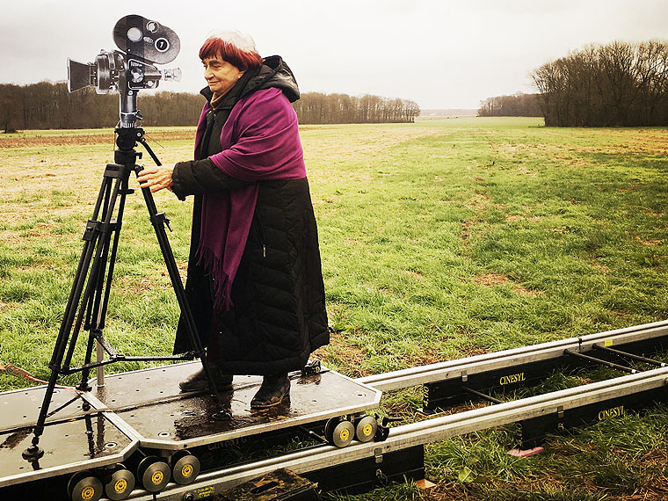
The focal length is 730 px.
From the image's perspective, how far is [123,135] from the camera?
2584mm

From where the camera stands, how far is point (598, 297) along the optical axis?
19.7ft

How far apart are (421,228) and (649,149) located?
9.31ft

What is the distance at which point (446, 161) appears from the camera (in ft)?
28.1

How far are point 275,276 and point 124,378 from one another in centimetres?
87

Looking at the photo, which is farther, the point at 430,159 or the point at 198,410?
the point at 430,159

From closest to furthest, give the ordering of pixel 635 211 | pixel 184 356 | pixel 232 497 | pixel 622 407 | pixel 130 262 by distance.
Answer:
pixel 232 497
pixel 184 356
pixel 622 407
pixel 130 262
pixel 635 211

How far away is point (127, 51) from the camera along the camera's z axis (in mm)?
2573

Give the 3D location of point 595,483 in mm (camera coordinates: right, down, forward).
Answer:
(1088, 971, 3050)

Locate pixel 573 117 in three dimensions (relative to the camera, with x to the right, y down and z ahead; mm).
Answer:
(2610, -1451, 7989)

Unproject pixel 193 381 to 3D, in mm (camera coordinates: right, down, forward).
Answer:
(-581, 541, 3028)

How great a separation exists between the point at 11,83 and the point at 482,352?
353 cm

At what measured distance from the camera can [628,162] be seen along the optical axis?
8.26 metres

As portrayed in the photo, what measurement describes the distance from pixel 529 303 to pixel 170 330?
2782mm

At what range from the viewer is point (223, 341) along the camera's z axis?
284 cm

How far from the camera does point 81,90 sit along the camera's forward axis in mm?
5093

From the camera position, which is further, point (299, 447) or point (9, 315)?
point (9, 315)

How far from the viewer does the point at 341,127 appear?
22.2 feet

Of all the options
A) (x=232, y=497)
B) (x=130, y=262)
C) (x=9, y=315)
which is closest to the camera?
(x=232, y=497)

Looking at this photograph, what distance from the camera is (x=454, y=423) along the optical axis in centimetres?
303

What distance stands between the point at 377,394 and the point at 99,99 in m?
3.41

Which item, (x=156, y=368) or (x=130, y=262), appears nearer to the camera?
(x=156, y=368)

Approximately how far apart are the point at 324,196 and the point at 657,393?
165 inches
